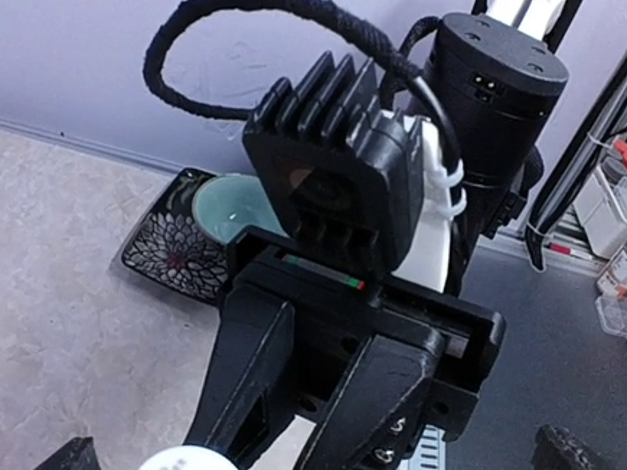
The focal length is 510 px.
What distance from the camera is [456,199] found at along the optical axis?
5.31 inches

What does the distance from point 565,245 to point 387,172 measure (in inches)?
31.19

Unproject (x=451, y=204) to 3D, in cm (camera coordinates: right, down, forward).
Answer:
(3.8, -0.8, 13.6)

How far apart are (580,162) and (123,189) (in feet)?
2.058

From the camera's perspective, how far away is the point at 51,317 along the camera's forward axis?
48.4cm

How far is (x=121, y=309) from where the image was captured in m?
0.517

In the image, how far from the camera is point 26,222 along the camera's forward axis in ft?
1.839

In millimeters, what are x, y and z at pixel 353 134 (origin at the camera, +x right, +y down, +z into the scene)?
(7, -18, 91)

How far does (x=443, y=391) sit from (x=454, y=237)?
52mm

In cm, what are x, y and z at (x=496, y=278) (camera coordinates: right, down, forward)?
(25.7, 6.3, 68.4)

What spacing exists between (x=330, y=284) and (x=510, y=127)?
90 millimetres

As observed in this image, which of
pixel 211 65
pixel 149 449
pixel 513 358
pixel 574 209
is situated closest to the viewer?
pixel 149 449

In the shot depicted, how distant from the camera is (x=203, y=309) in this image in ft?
1.783

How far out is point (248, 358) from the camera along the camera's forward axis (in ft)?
0.474

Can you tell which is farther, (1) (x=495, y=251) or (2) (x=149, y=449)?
(1) (x=495, y=251)

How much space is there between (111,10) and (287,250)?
1.945 feet

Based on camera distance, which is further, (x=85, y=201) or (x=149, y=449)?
(x=85, y=201)

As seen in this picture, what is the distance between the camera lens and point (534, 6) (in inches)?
13.12

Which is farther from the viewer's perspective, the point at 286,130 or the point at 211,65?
the point at 211,65

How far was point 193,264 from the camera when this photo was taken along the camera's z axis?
56.9cm

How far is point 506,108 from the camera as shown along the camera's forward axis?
0.566ft

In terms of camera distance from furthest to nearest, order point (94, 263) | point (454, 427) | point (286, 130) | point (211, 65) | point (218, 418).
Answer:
point (211, 65)
point (94, 263)
point (454, 427)
point (218, 418)
point (286, 130)

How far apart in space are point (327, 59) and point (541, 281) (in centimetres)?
69.6
